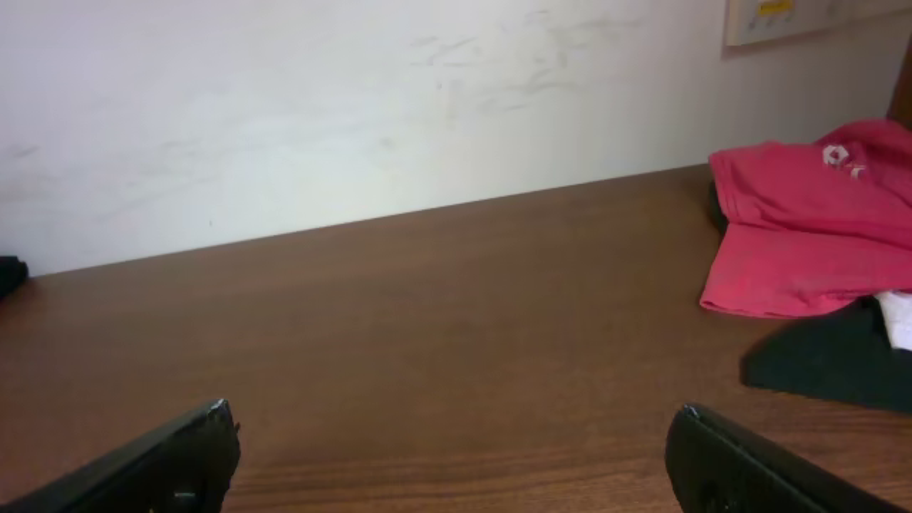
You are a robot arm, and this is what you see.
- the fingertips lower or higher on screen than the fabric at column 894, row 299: lower
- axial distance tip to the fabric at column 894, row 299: 20.0 centimetres
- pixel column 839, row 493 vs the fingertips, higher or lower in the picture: lower
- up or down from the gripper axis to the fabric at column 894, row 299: down
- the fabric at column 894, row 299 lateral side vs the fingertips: right
